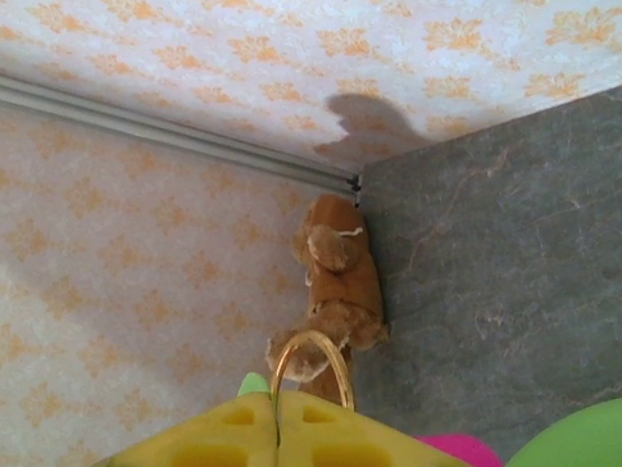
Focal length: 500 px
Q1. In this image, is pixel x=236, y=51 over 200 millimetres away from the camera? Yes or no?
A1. yes

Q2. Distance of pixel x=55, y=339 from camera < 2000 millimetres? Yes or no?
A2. yes

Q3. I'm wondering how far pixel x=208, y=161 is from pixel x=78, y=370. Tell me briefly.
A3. Around 357 millimetres, point to point.

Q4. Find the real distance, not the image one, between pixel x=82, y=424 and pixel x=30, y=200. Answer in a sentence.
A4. I'd say 314 millimetres.

